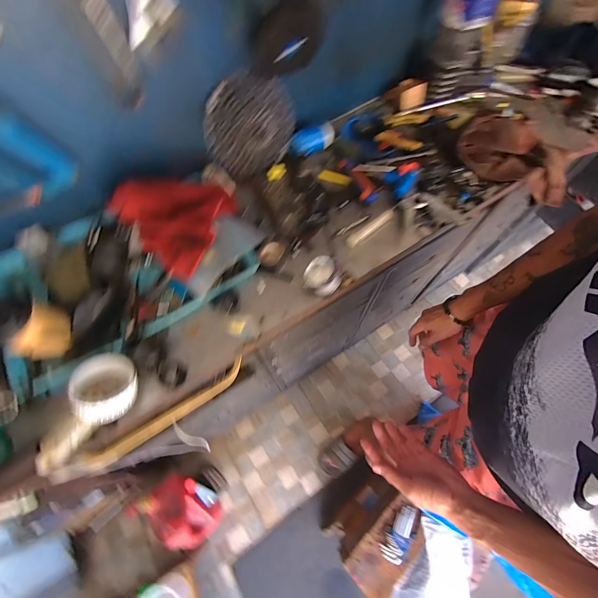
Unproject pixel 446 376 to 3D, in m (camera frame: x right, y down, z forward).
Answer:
(0.358, 0.189, 0.694)

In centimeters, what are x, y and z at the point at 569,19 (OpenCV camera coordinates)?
(83.2, -86.0, 88.0)

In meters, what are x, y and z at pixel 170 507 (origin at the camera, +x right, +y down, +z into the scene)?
(-0.420, 0.682, 0.934)

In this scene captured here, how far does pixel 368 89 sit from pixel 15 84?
0.719m

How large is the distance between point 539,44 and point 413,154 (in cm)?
59.4

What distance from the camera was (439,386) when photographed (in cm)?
70.5

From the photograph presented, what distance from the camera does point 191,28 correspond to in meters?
0.448

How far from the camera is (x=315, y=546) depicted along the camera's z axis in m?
1.082

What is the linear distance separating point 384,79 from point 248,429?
1.362 metres

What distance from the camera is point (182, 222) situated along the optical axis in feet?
1.665

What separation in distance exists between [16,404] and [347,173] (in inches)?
29.58

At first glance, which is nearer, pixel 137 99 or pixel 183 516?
pixel 137 99

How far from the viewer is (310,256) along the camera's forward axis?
592 millimetres

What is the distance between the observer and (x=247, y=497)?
1175 millimetres

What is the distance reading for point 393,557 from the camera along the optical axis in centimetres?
74.5

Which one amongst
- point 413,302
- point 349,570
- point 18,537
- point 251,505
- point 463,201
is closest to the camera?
point 463,201

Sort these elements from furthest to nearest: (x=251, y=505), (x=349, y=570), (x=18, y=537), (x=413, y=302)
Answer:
1. (x=413, y=302)
2. (x=251, y=505)
3. (x=18, y=537)
4. (x=349, y=570)

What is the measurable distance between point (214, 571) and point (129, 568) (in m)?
0.363

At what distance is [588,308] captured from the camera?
198 millimetres

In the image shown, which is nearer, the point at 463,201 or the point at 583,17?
the point at 463,201

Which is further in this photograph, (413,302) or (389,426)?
(413,302)

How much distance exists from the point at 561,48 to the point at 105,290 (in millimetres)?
1345

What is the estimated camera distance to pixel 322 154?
68.7 centimetres
